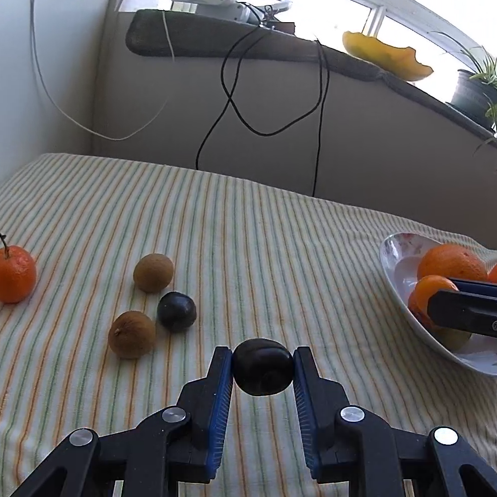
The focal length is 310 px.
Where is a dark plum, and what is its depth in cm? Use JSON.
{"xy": [262, 365], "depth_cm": 10.7}
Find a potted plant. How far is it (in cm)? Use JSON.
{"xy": [488, 87], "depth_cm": 40.6}
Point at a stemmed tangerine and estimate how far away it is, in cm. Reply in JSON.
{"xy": [10, 269], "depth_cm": 14.3}
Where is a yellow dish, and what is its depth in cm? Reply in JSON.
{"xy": [386, 55], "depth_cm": 40.2}
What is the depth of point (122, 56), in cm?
36.3
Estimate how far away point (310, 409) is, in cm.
8.0
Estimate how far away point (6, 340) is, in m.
0.134
